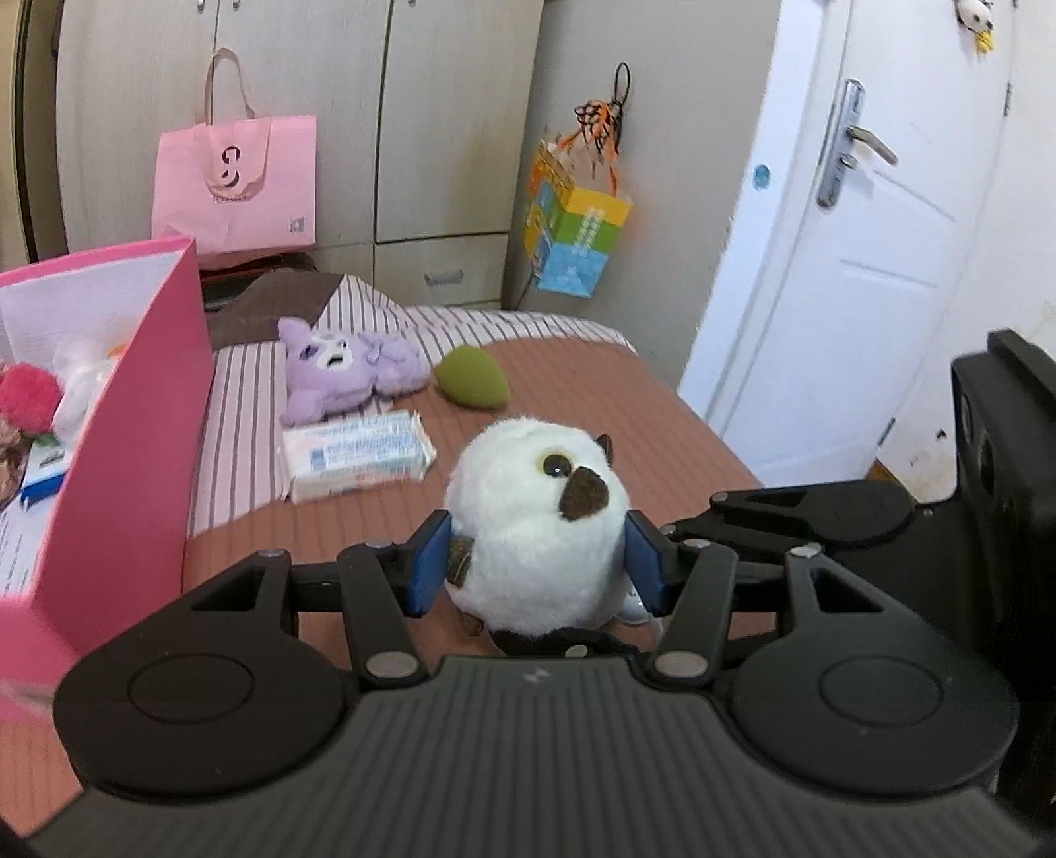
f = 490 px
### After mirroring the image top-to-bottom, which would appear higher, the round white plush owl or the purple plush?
the round white plush owl

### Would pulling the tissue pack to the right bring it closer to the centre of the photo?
yes

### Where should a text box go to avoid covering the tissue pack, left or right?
right

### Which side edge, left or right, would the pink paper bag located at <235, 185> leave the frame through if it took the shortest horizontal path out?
left

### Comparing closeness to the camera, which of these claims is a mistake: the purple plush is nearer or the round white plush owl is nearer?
the purple plush is nearer

